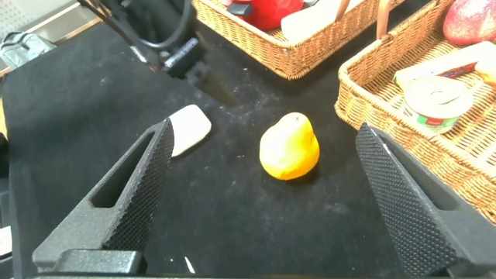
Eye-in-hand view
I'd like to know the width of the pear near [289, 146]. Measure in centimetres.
Around 7 cm

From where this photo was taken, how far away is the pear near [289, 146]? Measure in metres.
Around 0.28 m

